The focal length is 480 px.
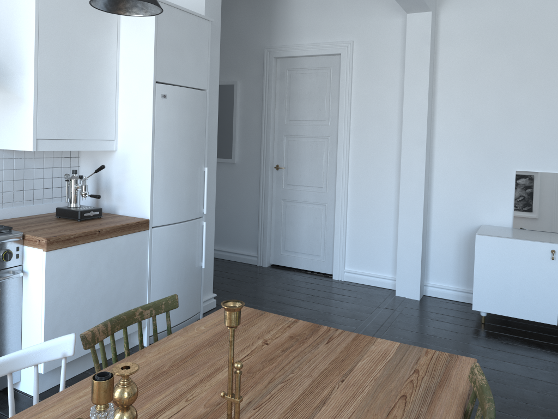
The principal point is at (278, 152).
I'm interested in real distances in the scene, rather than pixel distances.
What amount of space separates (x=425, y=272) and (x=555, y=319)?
3.94ft

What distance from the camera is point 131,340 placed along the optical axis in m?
3.25

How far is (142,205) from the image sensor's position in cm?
329

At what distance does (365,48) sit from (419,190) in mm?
1530

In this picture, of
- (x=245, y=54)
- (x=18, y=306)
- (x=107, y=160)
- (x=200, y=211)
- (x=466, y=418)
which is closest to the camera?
(x=466, y=418)

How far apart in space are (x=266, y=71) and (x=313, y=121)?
2.56 feet

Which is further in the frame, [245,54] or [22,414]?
[245,54]

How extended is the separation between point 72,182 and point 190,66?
1.17 meters

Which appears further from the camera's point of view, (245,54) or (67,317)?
(245,54)

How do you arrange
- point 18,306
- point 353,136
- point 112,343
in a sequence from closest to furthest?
point 112,343
point 18,306
point 353,136

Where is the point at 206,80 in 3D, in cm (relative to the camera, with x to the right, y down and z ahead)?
(-56, -56, 375)

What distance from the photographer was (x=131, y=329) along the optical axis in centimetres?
316

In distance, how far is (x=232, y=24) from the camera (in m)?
5.61

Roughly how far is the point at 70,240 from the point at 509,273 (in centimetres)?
319

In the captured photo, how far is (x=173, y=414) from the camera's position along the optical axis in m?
1.28

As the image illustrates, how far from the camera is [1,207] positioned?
3059mm

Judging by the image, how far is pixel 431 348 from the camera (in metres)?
3.42

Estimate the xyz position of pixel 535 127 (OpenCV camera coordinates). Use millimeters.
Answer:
(2222, -210, 4158)

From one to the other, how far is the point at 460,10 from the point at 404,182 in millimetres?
1672

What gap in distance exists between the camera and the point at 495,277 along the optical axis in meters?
3.80

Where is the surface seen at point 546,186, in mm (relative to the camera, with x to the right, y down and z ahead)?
(2290, 291, 4102)

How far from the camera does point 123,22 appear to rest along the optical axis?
11.0 feet
